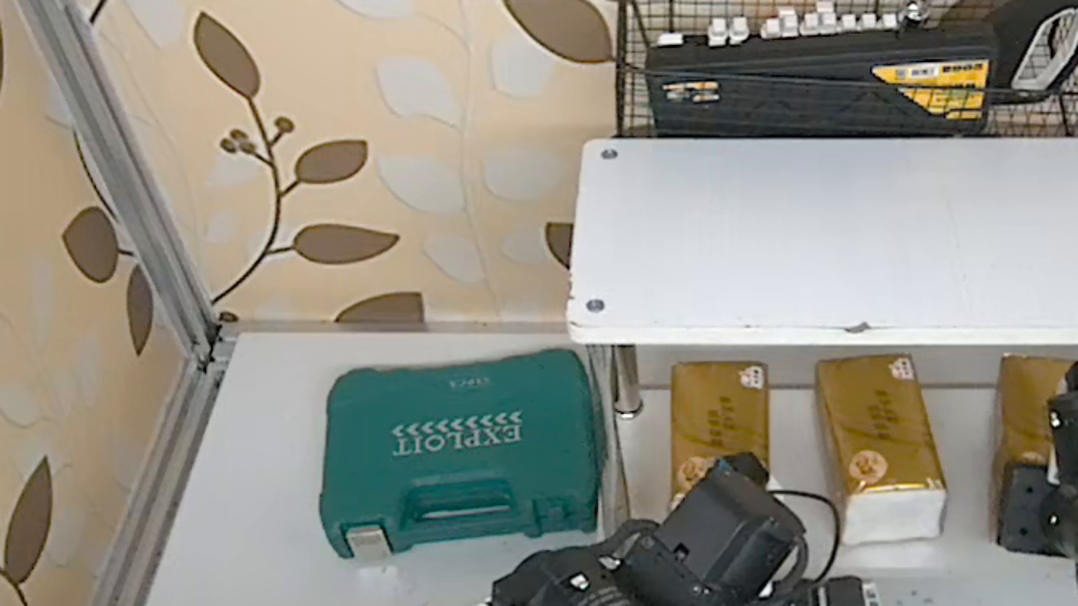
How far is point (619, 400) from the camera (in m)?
1.070
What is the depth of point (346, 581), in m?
1.046
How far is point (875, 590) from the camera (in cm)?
97.1
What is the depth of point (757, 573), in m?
0.603
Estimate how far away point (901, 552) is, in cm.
97.8
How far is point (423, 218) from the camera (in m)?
1.155
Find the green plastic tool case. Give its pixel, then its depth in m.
(423, 453), 1.066 m
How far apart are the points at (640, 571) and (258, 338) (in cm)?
79.1
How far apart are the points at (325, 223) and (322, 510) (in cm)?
31.1
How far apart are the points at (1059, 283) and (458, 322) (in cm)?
69.9
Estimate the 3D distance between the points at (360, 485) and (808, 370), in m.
0.410
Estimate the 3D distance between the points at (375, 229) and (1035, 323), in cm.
69.0
